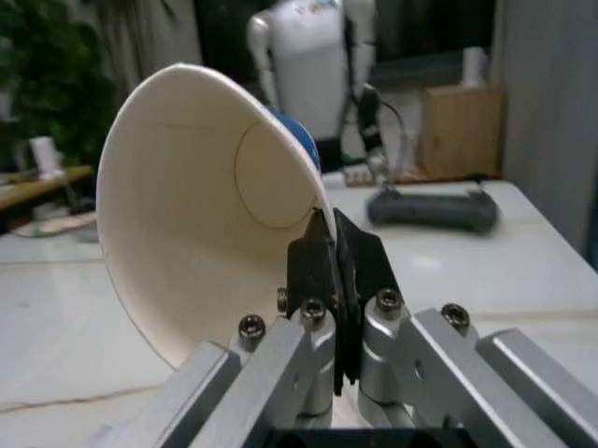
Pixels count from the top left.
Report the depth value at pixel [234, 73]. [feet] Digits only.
7.5
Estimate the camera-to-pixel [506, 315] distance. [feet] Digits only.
1.1
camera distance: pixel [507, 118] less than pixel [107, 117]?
yes
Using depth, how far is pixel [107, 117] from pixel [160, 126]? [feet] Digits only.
9.8
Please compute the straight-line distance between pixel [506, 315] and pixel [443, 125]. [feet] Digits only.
5.4
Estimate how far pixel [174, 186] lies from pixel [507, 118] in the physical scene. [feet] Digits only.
6.5
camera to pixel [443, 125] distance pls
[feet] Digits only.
5.8
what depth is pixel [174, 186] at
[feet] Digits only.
0.6
